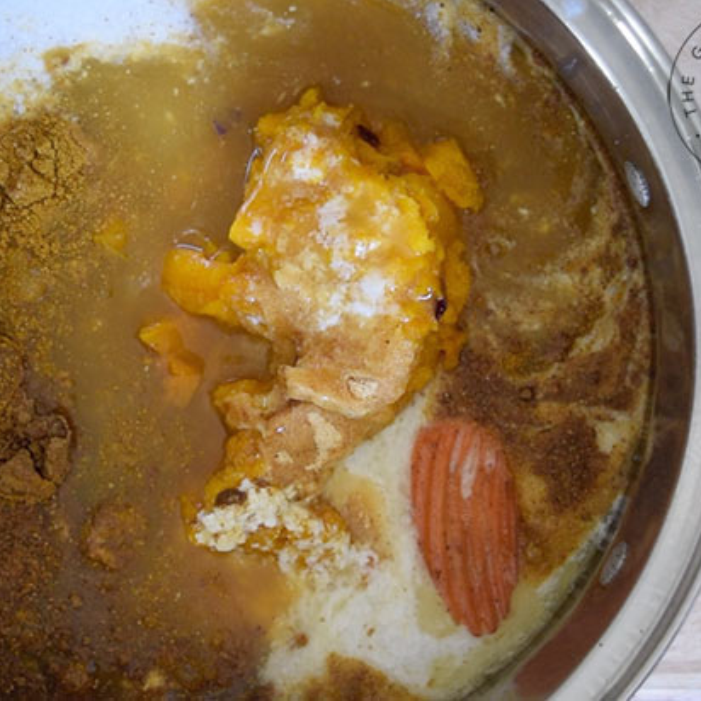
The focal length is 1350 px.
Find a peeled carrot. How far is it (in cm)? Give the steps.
Position in the image: (467, 519)
Edges: (450, 419), (485, 633)
Apparent size = √((485 − 450)² + (633 − 419)²) = 217 px
Real size ≈ 6.8 cm
Depth = focal length × real size / apparent size = 1350 × 6.8 / 217 = 42.3 cm
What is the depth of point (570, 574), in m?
0.426
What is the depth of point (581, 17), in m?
0.384
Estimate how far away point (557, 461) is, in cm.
42.1
